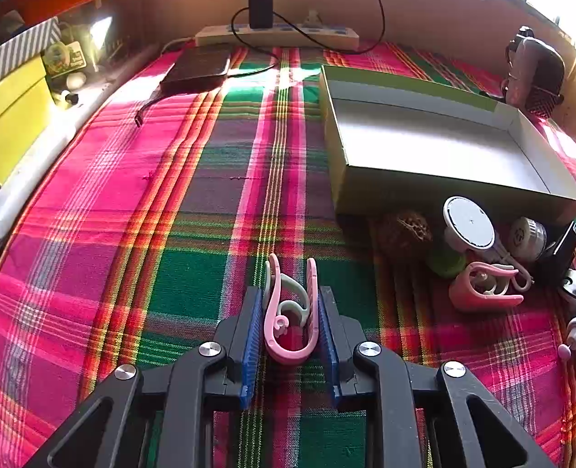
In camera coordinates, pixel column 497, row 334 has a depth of 11.6 centimeters.
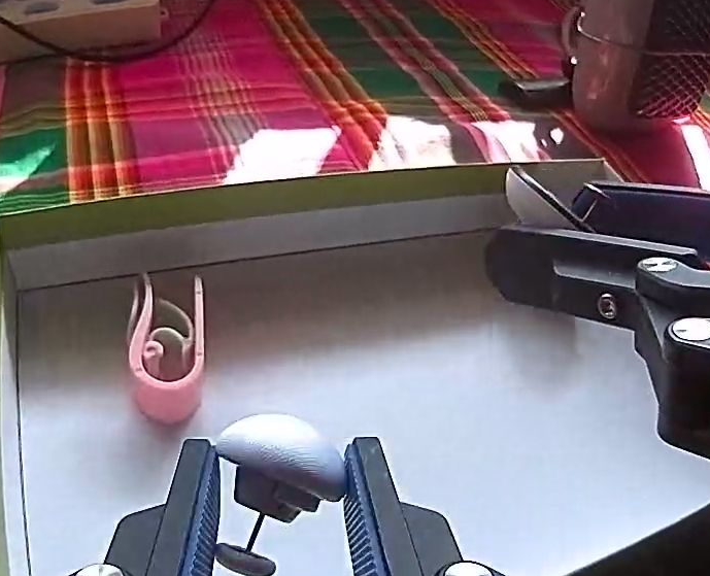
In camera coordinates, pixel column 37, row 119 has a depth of 27.1 centimeters.
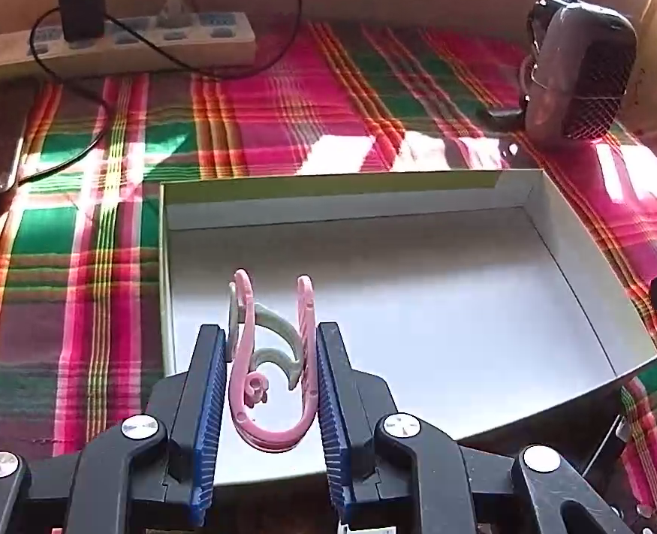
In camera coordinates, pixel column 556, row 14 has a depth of 29.7 centimeters.
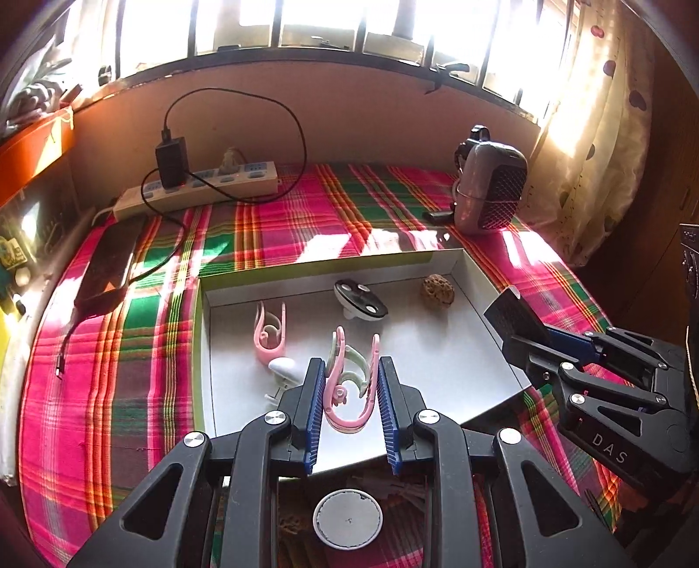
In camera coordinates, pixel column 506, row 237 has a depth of 36.2 centimeters.
